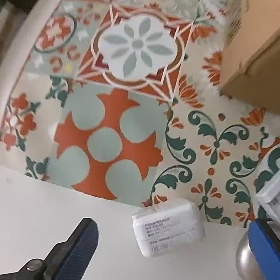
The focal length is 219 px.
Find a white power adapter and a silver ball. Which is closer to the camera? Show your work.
White power adapter: at (168, 228), depth: about 13.0 cm
Silver ball: at (247, 262), depth: about 16.2 cm
Comparison: 13.0 < 16.2
Closer to the camera: white power adapter
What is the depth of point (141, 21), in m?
0.185
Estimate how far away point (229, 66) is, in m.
0.163
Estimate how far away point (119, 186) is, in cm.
17.1
